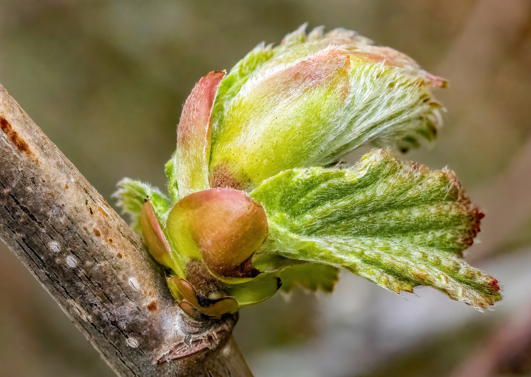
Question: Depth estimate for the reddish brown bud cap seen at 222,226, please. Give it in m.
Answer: 0.02

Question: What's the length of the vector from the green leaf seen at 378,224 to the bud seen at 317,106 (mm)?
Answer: 7

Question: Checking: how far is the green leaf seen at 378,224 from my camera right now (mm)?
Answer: 25

